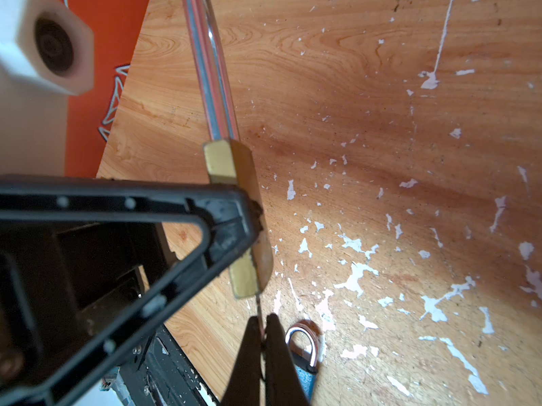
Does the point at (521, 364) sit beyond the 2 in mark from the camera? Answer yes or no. Yes
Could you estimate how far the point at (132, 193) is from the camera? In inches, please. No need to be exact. 2 in
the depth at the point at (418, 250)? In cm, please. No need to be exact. 17 cm
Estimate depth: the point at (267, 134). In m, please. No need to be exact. 0.26 m
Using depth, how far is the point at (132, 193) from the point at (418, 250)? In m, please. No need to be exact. 0.19 m
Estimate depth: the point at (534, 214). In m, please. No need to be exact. 0.14 m
